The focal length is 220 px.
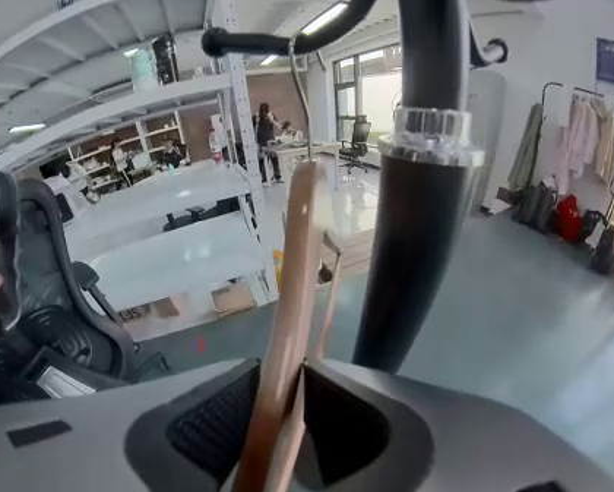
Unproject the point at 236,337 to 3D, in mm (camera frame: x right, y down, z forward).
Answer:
(-377, 500, 1099)

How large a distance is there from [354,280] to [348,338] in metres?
0.477

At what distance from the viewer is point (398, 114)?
102 millimetres

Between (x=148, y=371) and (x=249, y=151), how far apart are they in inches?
46.33

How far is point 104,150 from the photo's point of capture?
412.8 cm

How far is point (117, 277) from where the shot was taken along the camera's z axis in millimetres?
1046

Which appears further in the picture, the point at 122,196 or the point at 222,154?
the point at 222,154

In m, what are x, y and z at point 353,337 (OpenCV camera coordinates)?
(0.246, 0.469, 1.094)

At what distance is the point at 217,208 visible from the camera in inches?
68.36

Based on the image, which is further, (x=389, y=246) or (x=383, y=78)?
(x=383, y=78)

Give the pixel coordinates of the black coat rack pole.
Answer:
[424, 174]

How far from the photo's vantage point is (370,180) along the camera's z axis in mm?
4244

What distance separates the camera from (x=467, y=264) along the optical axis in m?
1.620

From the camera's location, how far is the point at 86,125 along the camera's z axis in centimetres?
51.5

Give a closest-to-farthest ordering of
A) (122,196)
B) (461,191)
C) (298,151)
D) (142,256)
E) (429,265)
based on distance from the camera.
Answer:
(461,191) < (429,265) < (122,196) < (142,256) < (298,151)

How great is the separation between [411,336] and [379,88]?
5488 millimetres

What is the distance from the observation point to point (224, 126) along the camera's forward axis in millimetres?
1196

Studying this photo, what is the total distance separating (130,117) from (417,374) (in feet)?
6.761

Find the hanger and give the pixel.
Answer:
(284, 353)

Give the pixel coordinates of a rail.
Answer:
(591, 95)
